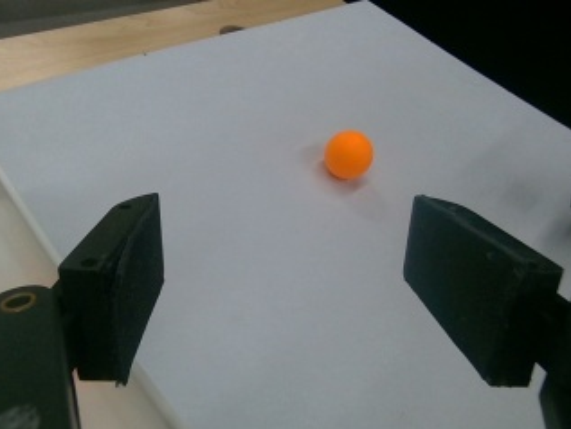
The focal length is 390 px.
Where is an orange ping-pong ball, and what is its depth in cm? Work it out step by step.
Pixel: (350, 150)
Opposite edges: (330, 172), (365, 138)
Size in the image = √((365 − 330)² + (172 − 138)²) = 49 px
Real size ≈ 3.9 cm
Depth = focal length × real size ÷ size in the image = 390 × 3.9 ÷ 49 = 31.0 cm
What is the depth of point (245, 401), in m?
0.215
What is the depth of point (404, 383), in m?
0.241
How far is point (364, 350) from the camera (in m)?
0.249
